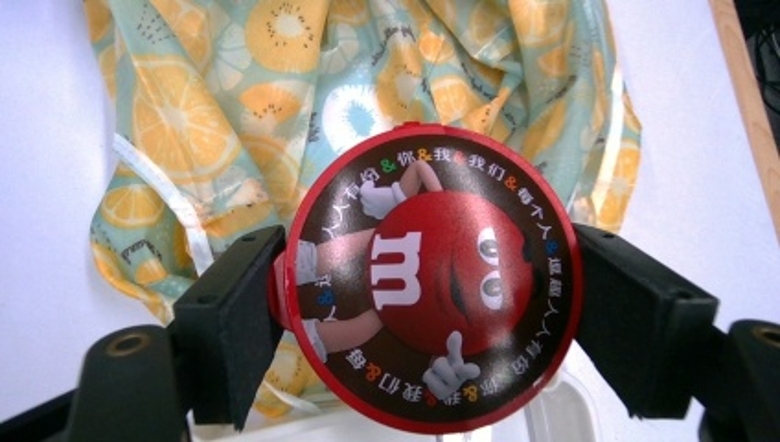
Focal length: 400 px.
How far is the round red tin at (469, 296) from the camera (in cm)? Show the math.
True span ≈ 6.2 cm
Endpoints: (298, 211), (568, 346)
Span in pixels = √((568 − 298)² + (346 − 211)²) = 302 px
Distance from the camera = focal length × true span / span in pixels = 400 × 6.2 / 302 = 8.2 cm
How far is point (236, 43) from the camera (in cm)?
20.0
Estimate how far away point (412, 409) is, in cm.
7.9
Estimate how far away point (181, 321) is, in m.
0.064
